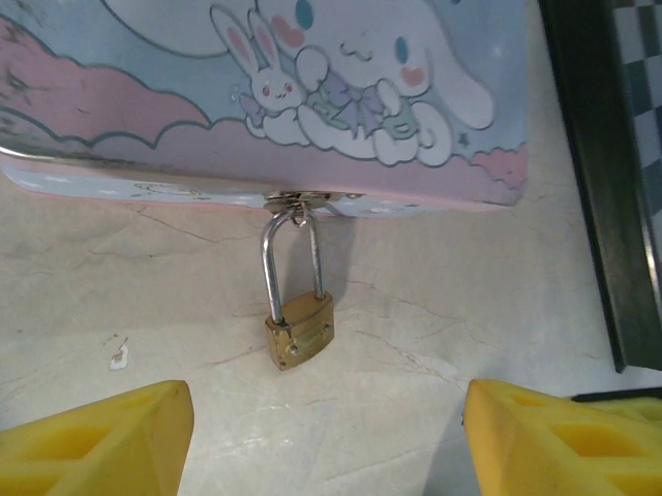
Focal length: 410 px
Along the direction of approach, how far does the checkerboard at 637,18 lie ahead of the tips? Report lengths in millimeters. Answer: 292 mm more.
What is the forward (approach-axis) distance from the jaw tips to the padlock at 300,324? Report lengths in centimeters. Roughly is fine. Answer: 6 cm or so.
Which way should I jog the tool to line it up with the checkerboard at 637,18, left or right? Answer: The answer is right.
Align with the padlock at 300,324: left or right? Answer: Going by the photo, left.
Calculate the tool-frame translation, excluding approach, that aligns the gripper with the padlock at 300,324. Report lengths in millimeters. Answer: It's 10 mm to the left and 26 mm down in the gripper's frame.
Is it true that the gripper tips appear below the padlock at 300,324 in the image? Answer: Yes.
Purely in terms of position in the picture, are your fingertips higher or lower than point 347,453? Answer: In the picture, the fingertips appear higher than point 347,453.
